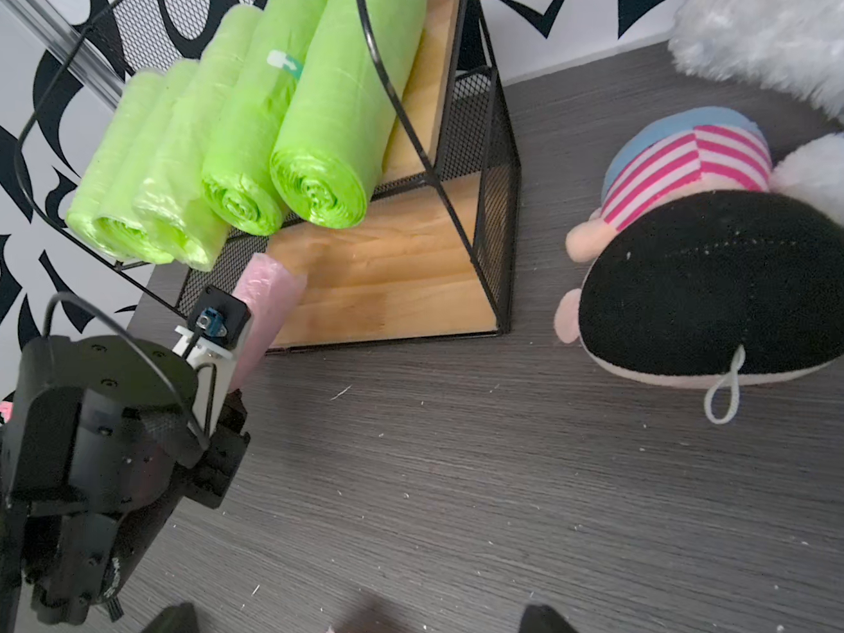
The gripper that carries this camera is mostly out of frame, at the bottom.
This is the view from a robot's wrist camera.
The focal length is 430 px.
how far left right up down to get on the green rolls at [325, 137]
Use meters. 0.019m left, then 0.092m up
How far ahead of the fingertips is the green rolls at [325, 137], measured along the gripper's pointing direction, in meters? 0.151m
